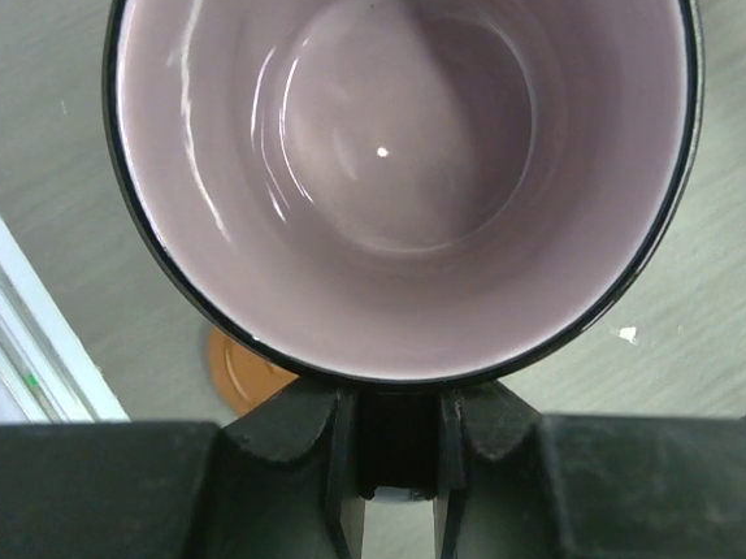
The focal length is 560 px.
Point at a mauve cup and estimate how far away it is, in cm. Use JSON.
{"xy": [400, 118], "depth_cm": 13.1}
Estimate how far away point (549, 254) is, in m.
0.106
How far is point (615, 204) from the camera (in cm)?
9.6
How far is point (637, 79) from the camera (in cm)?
9.3
